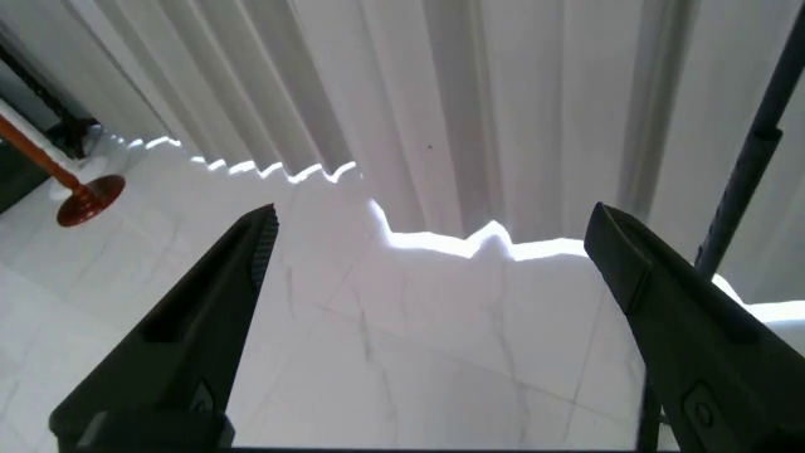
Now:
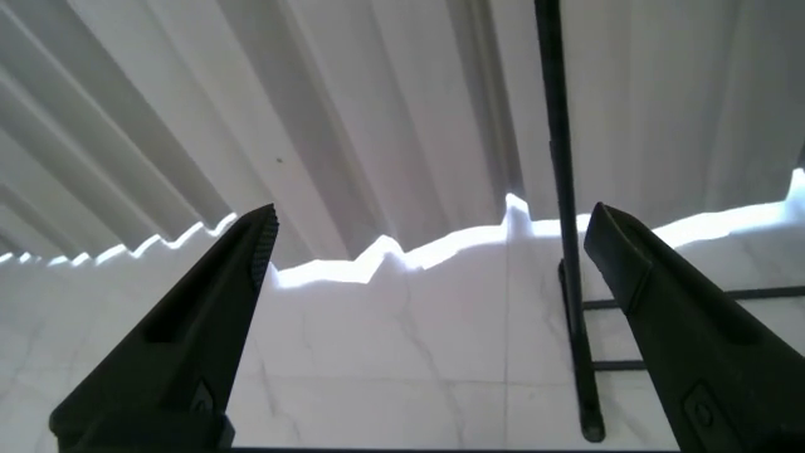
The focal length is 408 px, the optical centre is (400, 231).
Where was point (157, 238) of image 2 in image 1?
[280, 166]
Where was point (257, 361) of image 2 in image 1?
[360, 309]
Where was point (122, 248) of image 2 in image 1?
[252, 165]
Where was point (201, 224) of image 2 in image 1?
[320, 166]
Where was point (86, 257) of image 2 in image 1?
[222, 163]
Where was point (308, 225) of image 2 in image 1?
[427, 204]
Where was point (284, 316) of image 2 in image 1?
[389, 277]
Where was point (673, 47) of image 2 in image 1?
out of view
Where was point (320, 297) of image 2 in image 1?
[422, 270]
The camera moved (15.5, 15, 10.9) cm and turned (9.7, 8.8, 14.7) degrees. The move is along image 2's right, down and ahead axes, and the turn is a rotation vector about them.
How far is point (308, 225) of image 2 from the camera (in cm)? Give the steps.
Match in image 1: (427, 204)
Lens distortion: small
Without the rotation = (427, 204) rotated by (-9.7, -8.8, -14.7) degrees = (366, 275)
Disparity in x = 366 − 308 = 58 px
Pixels from centre = 366 − 400 = -34 px
Depth = (focal length × move right − pixels from centre × move ahead) / disparity = (408 × 15.5 − (-34) × 10.9) / 58 = (6324 − (-370.6)) / 58 = 6694.6 / 58 = 115.4 cm
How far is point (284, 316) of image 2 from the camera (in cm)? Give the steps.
Match in image 1: (389, 277)
Lens distortion: small
Without the rotation = (389, 277) rotated by (-9.7, -8.8, -14.7) degrees = (346, 359)
Disparity in x = 346 − 284 = 62 px
Pixels from centre = 346 − 400 = -54 px
Depth = (focal length × move right − pixels from centre × move ahead) / disparity = (408 × 15.5 − (-54) × 10.9) / 62 = (6324 − (-588.6)) / 62 = 6912.6 / 62 = 111.5 cm
